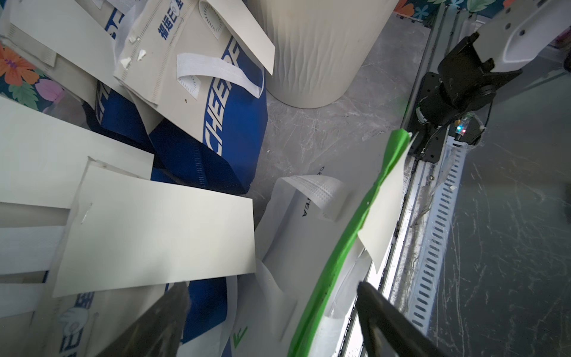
Q: Given point [263, 33] and point [473, 122], return the one farther from the camera. Tell me briefly.
A: Probably point [473, 122].
Q: From this vantage point, how far off is point [405, 147]? Tell me briefly.
A: Looks like 0.130 m.
Q: the depth at point [444, 310]? Tell me briefly.
A: Estimated at 0.327 m.
